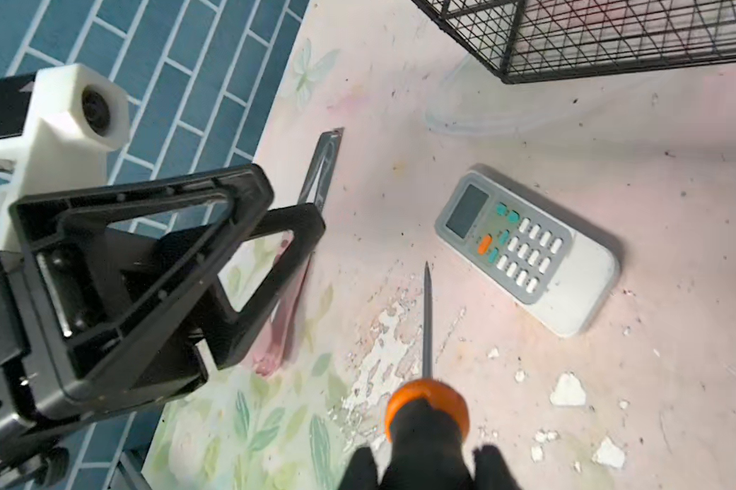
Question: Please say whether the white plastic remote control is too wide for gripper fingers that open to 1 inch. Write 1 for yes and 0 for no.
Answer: 1

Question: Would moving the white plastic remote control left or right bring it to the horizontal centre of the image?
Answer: Left

